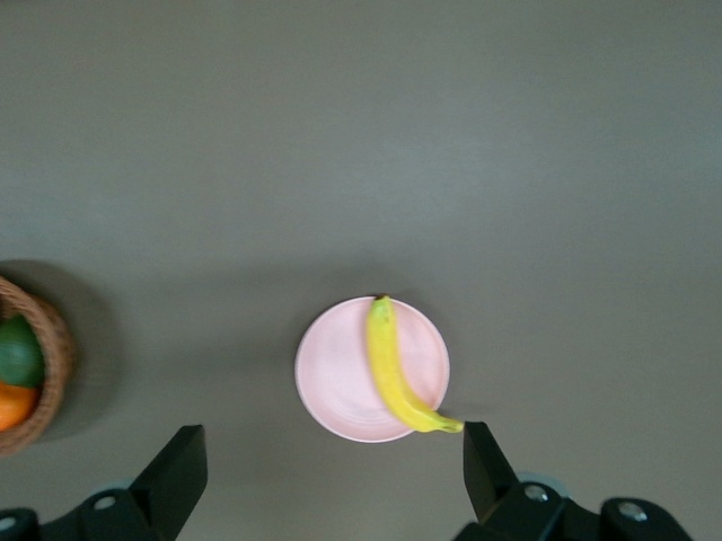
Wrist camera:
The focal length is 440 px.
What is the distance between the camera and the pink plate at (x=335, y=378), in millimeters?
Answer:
Roughly 584 millimeters
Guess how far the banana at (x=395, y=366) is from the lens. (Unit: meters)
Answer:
Roughly 0.568 meters
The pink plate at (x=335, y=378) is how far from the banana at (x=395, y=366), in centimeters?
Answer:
Roughly 8.3 centimeters
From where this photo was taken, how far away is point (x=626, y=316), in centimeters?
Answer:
Roughly 58.4 centimeters
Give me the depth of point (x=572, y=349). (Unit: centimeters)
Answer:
Roughly 58.9 centimeters
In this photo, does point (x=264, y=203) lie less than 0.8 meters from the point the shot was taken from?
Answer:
Yes
